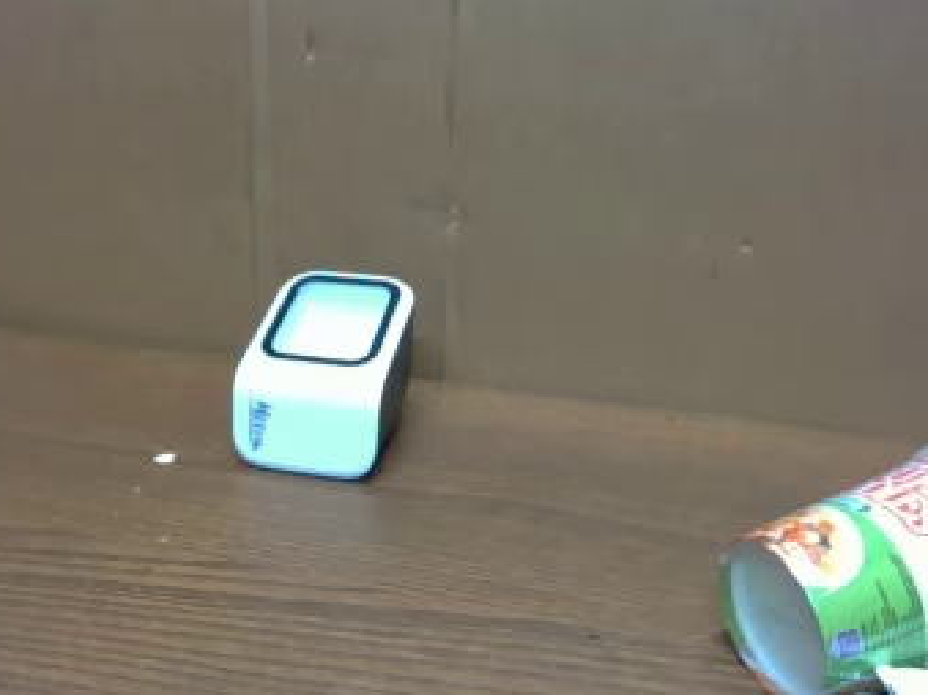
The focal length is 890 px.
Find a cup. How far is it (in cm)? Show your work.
Pixel: (923, 573)
Edge pixels: (887, 474), (924, 665)
Apparent size = √((924 − 887)² + (665 − 474)²) = 195 px
Real size ≈ 7.5 cm
Depth = focal length × real size ÷ apparent size = 890 × 7.5 ÷ 195 = 34.2 cm
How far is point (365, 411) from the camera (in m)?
0.501
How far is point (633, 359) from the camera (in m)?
0.613
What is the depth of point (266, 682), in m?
0.368
